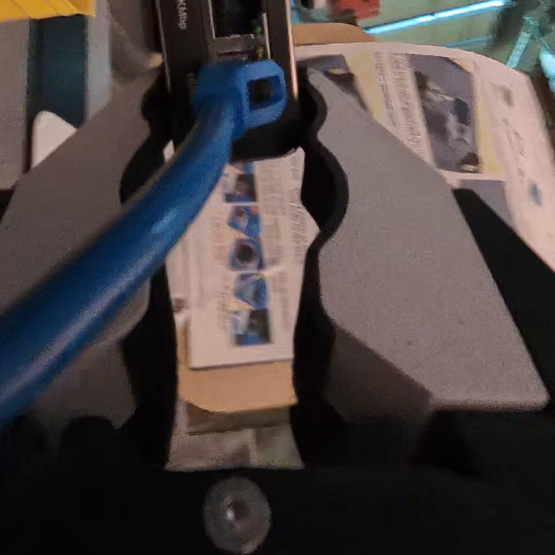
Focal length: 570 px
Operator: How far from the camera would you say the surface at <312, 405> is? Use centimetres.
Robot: The camera is 54.1 centimetres from the surface at <312, 405>.
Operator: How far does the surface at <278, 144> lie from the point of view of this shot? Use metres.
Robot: I'd say 0.118 metres.
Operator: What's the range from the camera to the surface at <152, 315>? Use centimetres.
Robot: I'd say 8.1 centimetres.
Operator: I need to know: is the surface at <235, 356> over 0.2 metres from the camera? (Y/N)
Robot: Y
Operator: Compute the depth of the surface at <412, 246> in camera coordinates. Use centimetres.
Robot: 8.7 centimetres or so.
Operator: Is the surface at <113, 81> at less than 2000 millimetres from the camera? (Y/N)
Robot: Y
